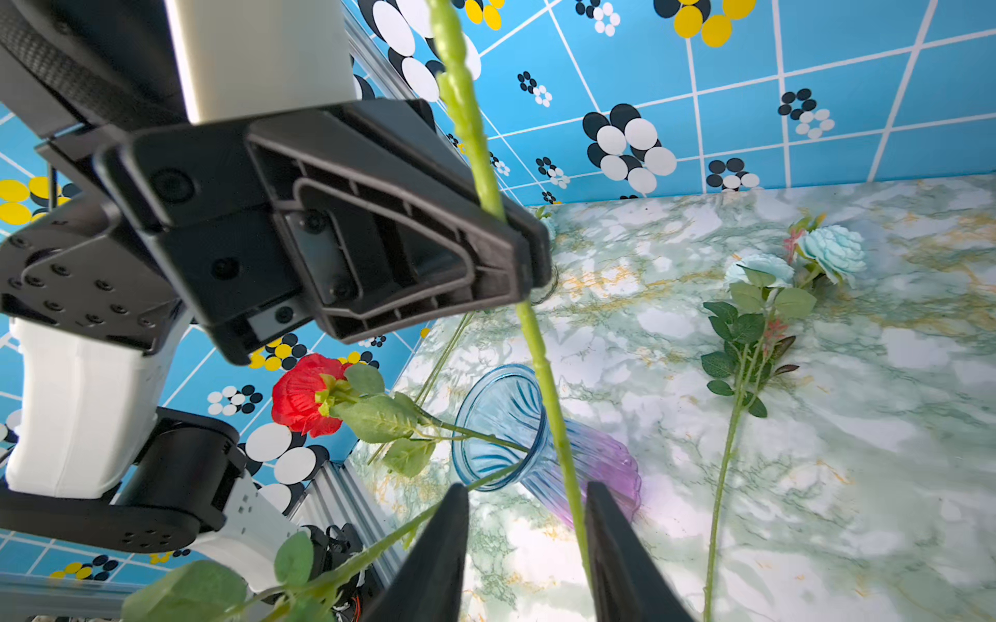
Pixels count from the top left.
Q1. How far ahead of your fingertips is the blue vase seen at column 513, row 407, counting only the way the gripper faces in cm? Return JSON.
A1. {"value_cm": 17.7}

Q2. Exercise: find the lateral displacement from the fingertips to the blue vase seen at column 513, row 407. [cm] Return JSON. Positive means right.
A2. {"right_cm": -0.5}

